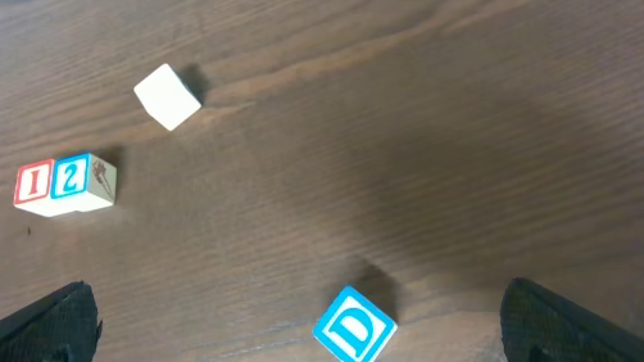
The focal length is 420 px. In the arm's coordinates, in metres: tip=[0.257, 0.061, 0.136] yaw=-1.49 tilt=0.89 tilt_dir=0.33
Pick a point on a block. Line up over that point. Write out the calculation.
Block: pixel (354, 329)
Where the gripper would land: (363, 332)
Offset right in the picture: about -0.004 m
Offset up in the picture: about 0.001 m
Picture right, in the arm's axes = (cos(yaw), sin(yaw)) = (cos(-1.49), sin(-1.49)) = (0.081, -0.997)
Picture up, in the arm's axes = (-sin(yaw), cos(yaw)) = (0.997, 0.081)
Move = offset right * picture right + offset up * picture up = -0.004 * (0.081, -0.997) + 0.001 * (0.997, 0.081) = (0.001, 0.004) m
Target = tip + move = (0.257, 0.061) + (0.001, 0.004) = (0.258, 0.065) m
Distance to move = sqrt(0.001^2 + 0.004^2) = 0.004 m
Lined up before the move (within 0.02 m)? 0.004 < 0.02, so yes
